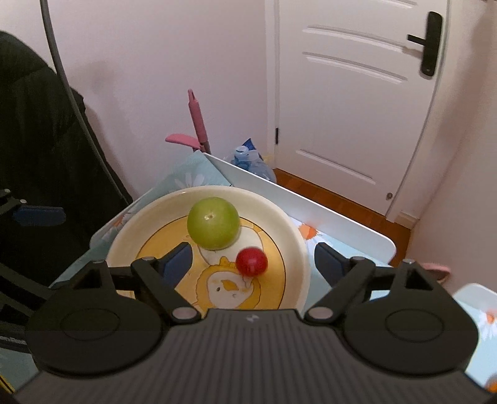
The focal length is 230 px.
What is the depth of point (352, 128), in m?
1.015
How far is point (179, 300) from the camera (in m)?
0.063
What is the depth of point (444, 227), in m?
0.640
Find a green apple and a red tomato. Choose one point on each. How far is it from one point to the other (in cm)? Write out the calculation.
Green apple: pixel (213, 223), depth ≈ 21.1 cm
Red tomato: pixel (251, 261), depth ≈ 20.3 cm
Gap in the image plane ≈ 4.9 cm
Depth gap = 21.1 − 20.3 = 0.8 cm
Straight-line distance = √(gap in the image plane² + depth gap²) = √(4.9² + 0.8²) = 5.0 cm
